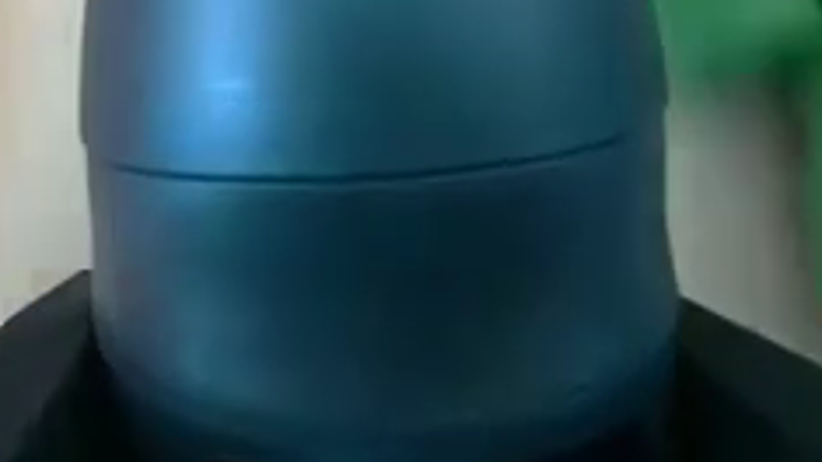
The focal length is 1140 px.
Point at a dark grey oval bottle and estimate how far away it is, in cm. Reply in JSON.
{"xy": [383, 278], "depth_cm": 7.3}
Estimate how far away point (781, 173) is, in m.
0.153
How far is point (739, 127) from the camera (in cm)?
15.3
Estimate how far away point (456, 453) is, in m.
0.075
